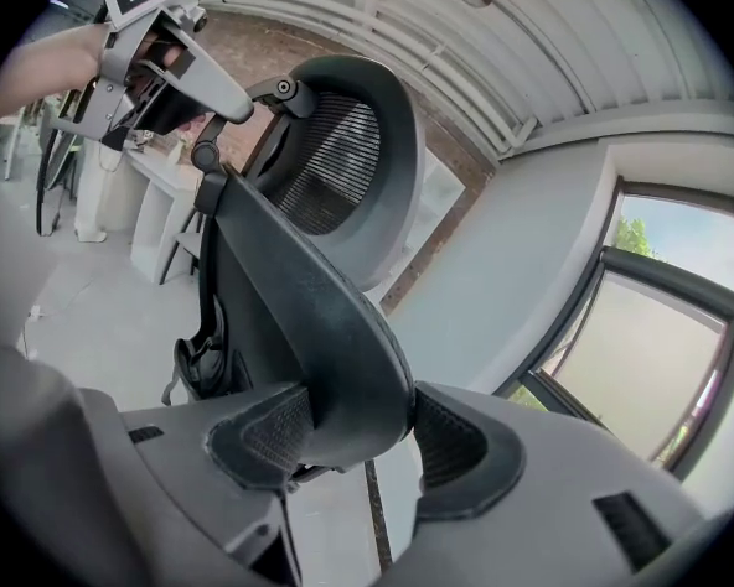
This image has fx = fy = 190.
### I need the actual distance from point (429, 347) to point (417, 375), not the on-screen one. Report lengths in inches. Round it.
8 in

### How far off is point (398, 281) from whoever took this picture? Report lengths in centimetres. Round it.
181 cm

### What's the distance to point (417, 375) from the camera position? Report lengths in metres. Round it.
1.15 m

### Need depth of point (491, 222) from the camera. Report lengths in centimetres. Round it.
129 cm

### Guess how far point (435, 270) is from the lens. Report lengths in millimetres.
1631 mm

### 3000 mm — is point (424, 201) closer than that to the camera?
yep

